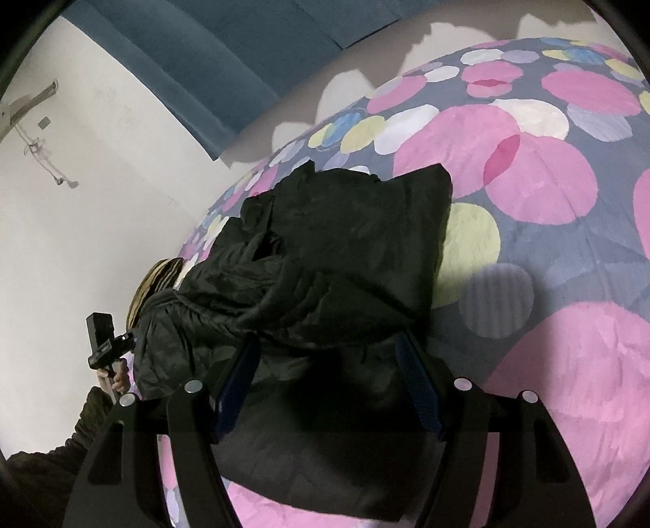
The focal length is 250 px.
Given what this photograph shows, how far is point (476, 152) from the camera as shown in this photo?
0.642ft

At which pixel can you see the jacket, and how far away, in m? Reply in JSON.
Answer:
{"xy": [349, 244], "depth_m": 0.197}

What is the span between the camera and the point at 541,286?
0.107 m

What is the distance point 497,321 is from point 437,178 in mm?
124

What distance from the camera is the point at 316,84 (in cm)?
60.7

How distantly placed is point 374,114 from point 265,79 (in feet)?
1.218

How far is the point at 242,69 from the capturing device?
0.493m

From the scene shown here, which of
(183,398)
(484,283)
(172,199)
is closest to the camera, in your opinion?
(183,398)

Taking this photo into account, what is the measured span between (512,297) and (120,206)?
1.550m

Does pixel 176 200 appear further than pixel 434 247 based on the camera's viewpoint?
Yes

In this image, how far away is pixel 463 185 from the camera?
19.2 centimetres

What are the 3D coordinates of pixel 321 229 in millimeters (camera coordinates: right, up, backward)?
(-8, 42, -237)

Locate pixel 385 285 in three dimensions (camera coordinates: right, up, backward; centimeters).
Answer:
(3.6, -0.8, -15.5)

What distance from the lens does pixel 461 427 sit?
5.3 centimetres

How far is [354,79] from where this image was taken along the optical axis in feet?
1.868

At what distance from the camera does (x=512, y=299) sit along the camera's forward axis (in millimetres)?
118

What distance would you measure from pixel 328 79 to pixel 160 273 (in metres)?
0.878

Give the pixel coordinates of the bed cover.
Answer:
(569,284)

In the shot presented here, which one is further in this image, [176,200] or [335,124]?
[176,200]
